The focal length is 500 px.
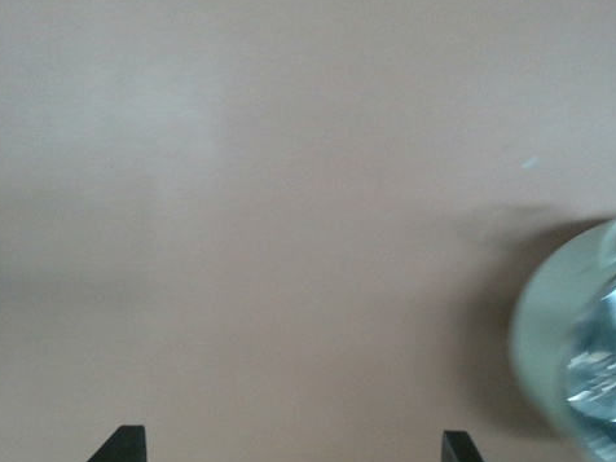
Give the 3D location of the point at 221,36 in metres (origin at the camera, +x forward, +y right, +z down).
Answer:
(0.531, -0.088, -0.198)

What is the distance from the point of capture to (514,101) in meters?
0.53

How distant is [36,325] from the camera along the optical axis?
0.58 m

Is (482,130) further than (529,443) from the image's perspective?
No

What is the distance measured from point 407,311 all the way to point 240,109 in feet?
0.94

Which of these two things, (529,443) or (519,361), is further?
(529,443)

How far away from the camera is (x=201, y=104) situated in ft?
1.78

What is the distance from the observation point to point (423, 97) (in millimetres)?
529

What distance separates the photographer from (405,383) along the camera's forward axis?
0.57m

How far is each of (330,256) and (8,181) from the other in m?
0.36

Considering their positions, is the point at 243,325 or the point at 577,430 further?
the point at 243,325

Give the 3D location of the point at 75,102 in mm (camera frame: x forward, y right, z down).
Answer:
(547, -245, -135)

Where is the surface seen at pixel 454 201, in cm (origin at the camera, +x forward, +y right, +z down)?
(54.1, 15.9, -3.2)

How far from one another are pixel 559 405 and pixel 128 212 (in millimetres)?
480

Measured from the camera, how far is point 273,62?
53.2 cm

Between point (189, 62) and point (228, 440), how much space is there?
432 millimetres

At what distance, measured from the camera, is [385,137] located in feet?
1.76

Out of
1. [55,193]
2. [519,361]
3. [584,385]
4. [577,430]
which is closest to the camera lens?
[577,430]

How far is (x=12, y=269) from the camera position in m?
0.58

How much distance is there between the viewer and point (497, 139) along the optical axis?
0.53 meters

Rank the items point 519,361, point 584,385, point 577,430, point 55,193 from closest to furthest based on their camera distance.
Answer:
point 577,430 < point 584,385 < point 519,361 < point 55,193

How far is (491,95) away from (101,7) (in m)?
0.41

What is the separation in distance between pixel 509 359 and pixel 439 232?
0.564ft
